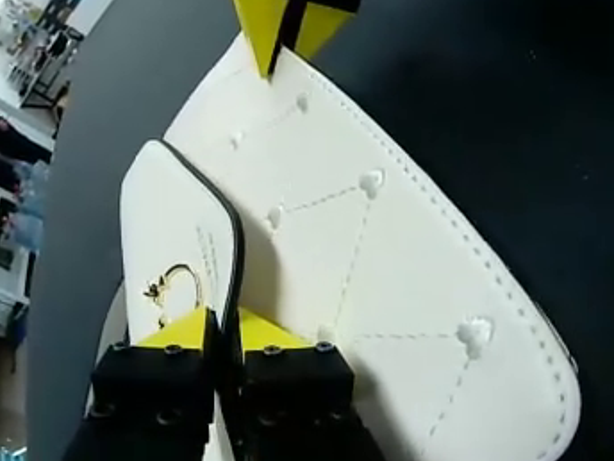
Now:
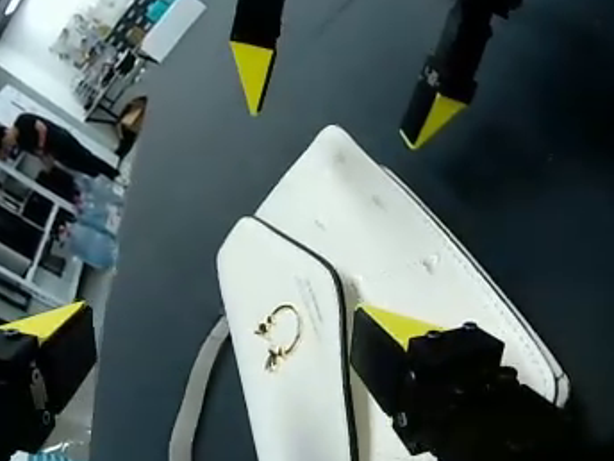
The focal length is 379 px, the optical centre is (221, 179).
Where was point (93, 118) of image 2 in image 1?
[28, 104]
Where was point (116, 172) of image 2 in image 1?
[51, 153]
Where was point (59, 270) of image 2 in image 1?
[7, 263]
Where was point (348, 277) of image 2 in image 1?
[254, 223]
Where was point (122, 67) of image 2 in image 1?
[54, 49]
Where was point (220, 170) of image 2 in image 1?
[134, 127]
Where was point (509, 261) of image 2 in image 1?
[489, 185]
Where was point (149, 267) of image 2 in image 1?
[67, 242]
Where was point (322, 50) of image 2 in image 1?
out of view
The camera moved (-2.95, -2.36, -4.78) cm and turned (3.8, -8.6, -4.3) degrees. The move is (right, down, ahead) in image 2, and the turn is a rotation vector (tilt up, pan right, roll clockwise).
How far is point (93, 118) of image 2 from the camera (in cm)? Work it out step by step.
In image 1: (28, 104)
Lens distortion: too large to triangulate
Depth: about 551.2 cm
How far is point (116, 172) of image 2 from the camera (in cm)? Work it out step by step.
In image 1: (51, 153)
Lens distortion: too large to triangulate
Depth: about 439.1 cm
